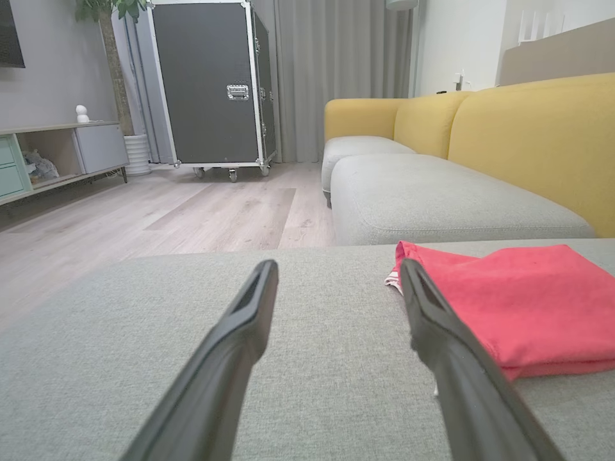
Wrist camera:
**Quick one: depth of pixel (30, 213)? A rough figure will do. Tell me briefly.**
Depth: 198 centimeters.

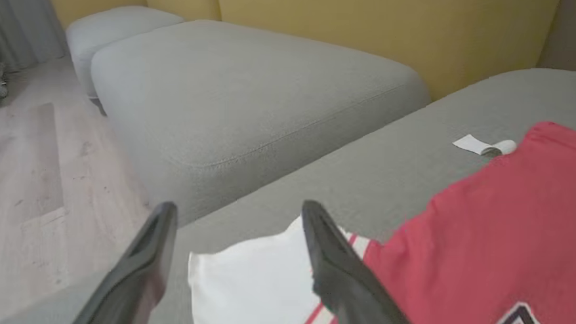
**Quick one: depth of pixel (24, 117)? A rough figure will do. Tell me briefly.**
Depth: 159 centimeters.

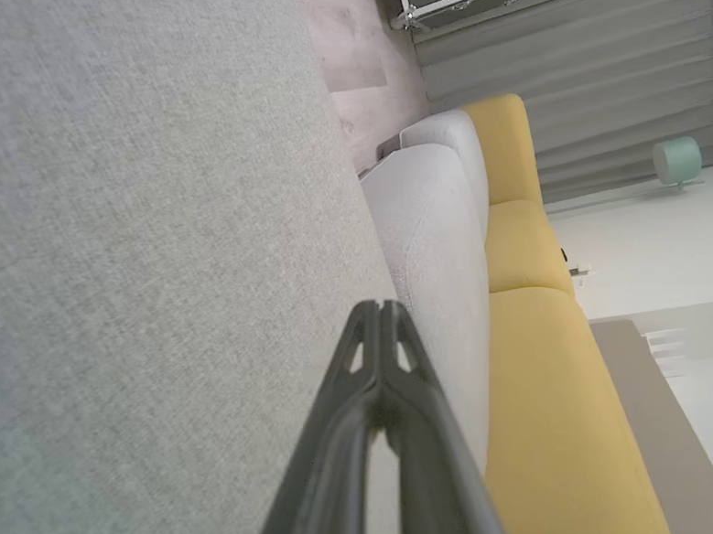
**Quick one: depth of pixel (599, 251)? A rough figure will do. Tell me briefly.**
Depth: 245 centimeters.

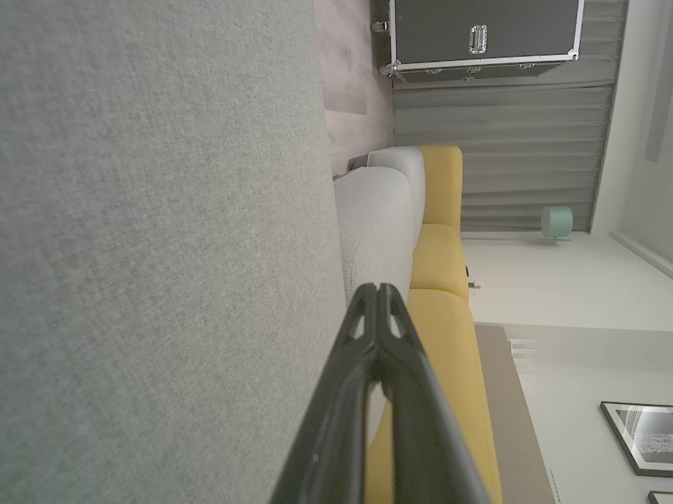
**Quick one: depth of pixel (404, 166)? A rough figure will do. Tell me briefly.**
Depth: 172 centimeters.

